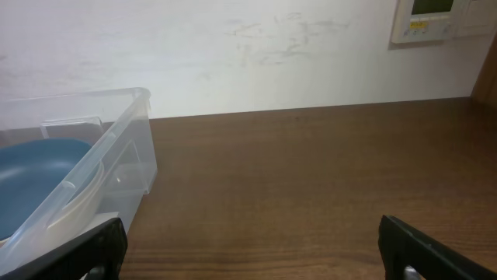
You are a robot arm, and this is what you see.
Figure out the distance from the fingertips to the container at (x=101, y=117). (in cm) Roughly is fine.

39 cm

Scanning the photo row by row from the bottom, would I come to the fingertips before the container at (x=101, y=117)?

yes

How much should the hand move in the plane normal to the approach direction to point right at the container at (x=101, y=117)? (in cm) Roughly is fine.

23 cm left, 6 cm down

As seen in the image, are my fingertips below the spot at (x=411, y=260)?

no

